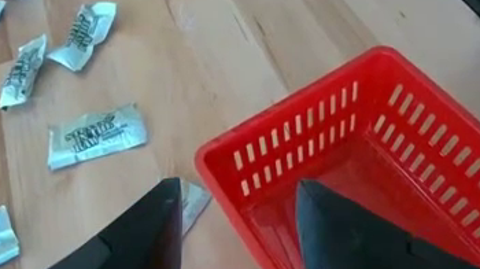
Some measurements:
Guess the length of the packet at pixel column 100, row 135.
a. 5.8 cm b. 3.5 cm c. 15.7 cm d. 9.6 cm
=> a
